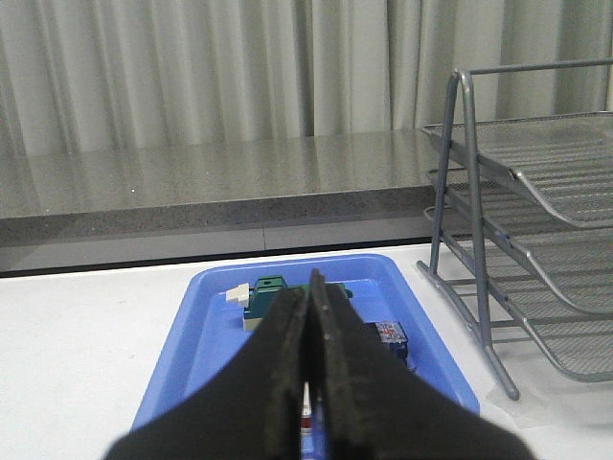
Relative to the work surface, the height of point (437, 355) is 3.0 cm.
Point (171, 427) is 24.4 cm above the work surface.
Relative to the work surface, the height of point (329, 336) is 23.9 cm.
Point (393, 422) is 24.2 cm above the work surface.
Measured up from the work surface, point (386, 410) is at 24.1 cm.
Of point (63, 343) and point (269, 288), point (269, 288) is higher.
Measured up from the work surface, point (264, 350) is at 23.9 cm.
